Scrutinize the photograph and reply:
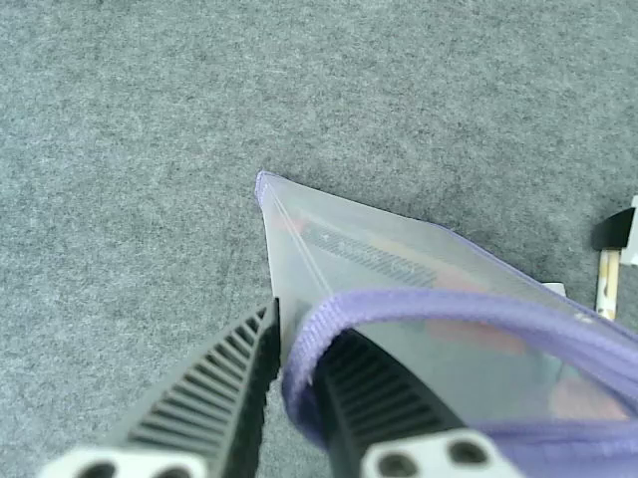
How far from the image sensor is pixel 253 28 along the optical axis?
354 millimetres

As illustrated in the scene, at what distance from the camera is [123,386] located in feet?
0.912

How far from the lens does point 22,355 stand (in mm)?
282

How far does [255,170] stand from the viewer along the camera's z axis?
31.9cm

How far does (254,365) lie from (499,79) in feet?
1.063

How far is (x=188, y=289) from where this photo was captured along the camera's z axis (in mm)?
295

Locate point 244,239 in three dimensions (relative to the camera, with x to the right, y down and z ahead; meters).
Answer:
(-0.049, 0.000, 0.306)

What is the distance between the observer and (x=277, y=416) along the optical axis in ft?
0.901

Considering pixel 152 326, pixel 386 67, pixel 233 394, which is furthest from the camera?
pixel 386 67

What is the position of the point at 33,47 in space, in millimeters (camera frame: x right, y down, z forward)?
(-218, -148, 346)

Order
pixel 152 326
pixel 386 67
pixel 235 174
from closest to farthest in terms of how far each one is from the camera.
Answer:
1. pixel 152 326
2. pixel 235 174
3. pixel 386 67

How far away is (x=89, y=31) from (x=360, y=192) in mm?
247

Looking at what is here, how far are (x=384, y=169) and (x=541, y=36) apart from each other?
17.4cm

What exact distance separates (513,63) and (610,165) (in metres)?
0.105

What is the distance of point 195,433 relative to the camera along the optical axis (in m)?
0.083

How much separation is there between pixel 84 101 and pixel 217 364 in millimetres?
304

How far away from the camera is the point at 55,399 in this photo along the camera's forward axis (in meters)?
0.275

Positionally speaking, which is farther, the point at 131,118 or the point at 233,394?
the point at 131,118

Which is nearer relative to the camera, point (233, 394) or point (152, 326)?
point (233, 394)

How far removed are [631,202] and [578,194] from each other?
0.037 meters

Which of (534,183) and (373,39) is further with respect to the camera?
(373,39)

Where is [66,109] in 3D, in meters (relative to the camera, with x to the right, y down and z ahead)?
(-0.184, -0.096, 0.331)

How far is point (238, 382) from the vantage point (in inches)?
3.82
